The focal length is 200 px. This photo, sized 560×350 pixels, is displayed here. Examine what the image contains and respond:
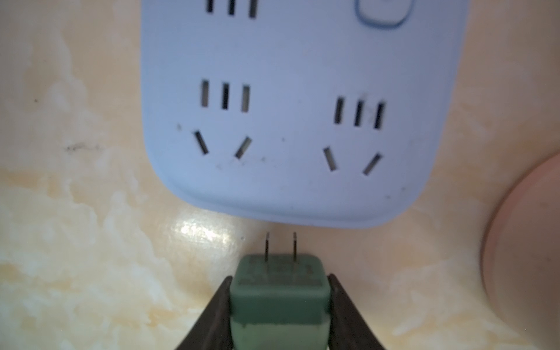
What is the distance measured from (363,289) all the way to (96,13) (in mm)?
176

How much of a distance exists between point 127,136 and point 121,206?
0.033 metres

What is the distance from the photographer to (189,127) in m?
0.063

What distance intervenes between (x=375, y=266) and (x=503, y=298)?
57 millimetres

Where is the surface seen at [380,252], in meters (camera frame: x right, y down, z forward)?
(0.052, 0.036, 0.100)

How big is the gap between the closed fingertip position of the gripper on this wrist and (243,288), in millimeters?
23

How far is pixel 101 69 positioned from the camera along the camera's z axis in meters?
0.089

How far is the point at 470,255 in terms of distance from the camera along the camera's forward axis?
99 millimetres

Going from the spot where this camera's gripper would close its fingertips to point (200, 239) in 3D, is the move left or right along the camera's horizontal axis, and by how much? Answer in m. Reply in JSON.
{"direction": "left", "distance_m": 0.039}

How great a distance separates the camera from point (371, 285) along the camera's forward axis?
0.103m

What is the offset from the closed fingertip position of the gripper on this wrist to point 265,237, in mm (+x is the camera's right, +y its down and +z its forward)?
(-6, -21, 6)

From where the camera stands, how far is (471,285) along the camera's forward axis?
102mm

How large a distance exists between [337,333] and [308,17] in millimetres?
100

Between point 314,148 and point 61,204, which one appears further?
point 61,204

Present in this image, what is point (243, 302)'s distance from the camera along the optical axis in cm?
7.6

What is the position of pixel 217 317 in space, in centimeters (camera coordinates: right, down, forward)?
(-2.2, 4.7, 6.9)

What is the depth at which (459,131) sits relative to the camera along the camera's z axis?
9.0cm

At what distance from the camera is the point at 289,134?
0.204 ft

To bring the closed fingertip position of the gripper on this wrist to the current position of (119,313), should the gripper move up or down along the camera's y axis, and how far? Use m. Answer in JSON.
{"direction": "down", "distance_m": 0.021}

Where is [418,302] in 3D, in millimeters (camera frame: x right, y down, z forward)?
(75, 63, 104)

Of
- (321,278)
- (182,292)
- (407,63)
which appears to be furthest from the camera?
(182,292)

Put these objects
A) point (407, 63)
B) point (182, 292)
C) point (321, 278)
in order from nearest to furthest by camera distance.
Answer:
point (407, 63) → point (321, 278) → point (182, 292)

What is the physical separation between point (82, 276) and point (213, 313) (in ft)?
0.294

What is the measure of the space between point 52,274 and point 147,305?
5.3 centimetres

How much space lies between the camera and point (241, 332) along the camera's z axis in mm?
77

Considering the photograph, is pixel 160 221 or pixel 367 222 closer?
pixel 367 222

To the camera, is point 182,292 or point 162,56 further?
point 182,292
